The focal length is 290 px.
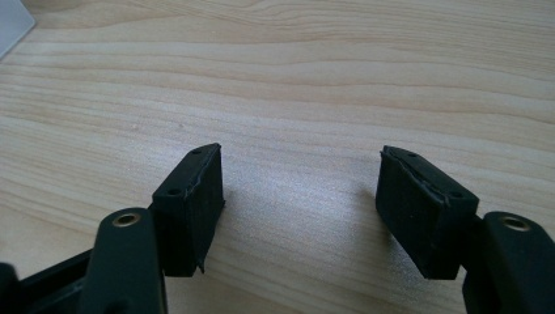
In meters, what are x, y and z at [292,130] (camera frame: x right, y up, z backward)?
(0.007, 0.012, -0.124)

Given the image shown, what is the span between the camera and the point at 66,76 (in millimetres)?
138

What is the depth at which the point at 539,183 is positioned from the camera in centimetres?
11.3

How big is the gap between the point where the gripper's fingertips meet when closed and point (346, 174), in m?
0.019

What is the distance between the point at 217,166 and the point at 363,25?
0.123 metres

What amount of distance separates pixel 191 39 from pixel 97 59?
0.158 ft

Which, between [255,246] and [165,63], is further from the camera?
[165,63]

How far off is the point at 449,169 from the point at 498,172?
0.065 feet

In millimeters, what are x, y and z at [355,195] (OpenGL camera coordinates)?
(30, -15, -110)

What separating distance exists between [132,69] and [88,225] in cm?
7.8

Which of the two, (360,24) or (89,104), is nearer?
(89,104)

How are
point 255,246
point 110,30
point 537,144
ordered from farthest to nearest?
point 110,30 → point 537,144 → point 255,246

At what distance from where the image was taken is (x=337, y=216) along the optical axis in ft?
0.346

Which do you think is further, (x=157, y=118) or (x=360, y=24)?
(x=360, y=24)

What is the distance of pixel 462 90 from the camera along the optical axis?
13.6 centimetres

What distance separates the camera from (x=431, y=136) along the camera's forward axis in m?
0.123

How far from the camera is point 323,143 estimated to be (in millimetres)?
121

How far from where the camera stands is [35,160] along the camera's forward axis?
0.378 ft

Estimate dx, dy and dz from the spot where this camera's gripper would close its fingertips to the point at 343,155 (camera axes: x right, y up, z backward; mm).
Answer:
(19, 7, -6)

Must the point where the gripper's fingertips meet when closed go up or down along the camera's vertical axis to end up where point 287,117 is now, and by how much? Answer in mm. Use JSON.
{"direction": "up", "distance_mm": 24}

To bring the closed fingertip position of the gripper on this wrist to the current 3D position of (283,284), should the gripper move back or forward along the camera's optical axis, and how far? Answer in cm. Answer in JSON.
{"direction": "back", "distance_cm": 1.8}

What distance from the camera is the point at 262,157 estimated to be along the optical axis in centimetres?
11.7

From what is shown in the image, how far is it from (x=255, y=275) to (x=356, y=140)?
6.8 cm

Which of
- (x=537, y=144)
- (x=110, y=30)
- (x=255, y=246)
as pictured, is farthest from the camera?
(x=110, y=30)

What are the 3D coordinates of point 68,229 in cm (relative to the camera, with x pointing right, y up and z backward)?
(-7.5, -2.6, -10.2)

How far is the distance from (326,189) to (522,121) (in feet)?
0.323

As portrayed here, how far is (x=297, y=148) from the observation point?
120mm
